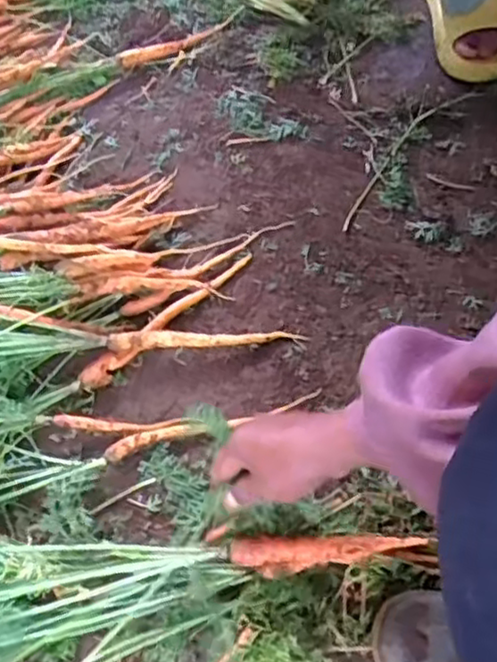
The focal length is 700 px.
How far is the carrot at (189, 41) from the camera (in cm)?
102.3
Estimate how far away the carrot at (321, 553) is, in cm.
57.5
